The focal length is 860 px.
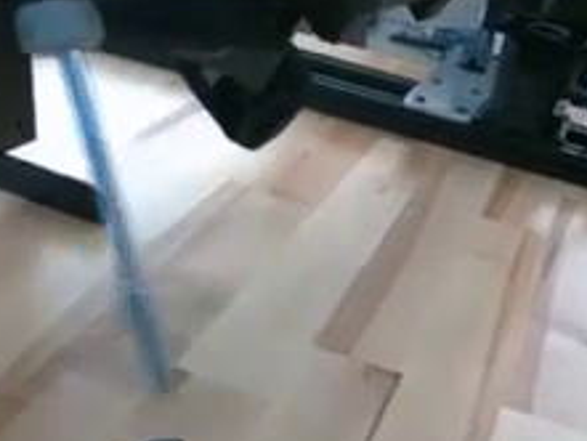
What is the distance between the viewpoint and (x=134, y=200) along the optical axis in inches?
18.91

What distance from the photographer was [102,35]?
0.26 meters

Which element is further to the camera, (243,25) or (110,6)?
(243,25)

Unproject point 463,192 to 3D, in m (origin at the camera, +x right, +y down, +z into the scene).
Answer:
(0.110, -0.017, 0.552)

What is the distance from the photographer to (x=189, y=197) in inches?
19.40

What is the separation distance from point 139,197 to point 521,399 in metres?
0.24

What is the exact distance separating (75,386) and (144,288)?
0.223ft

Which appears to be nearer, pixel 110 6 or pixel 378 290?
pixel 110 6

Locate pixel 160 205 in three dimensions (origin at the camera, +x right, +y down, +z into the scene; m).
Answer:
(-0.070, -0.007, 0.481)

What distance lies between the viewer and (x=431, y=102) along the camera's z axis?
0.63 meters

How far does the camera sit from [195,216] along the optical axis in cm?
47.4

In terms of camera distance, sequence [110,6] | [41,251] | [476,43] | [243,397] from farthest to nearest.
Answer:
[476,43] → [41,251] → [243,397] → [110,6]

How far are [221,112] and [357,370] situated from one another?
0.12 metres

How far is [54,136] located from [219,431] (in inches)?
10.49

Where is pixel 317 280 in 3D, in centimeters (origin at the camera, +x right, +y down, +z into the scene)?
(1.3, 3.0, 43.2)

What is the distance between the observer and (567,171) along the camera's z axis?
0.59m

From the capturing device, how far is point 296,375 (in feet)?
1.18

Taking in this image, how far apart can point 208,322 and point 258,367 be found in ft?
0.13

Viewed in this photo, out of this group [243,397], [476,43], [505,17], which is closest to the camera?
[243,397]

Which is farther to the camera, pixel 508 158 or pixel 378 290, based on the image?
pixel 508 158

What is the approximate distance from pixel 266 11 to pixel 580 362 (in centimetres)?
22.3

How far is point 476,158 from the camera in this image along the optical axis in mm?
607

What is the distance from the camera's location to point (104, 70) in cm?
65.6
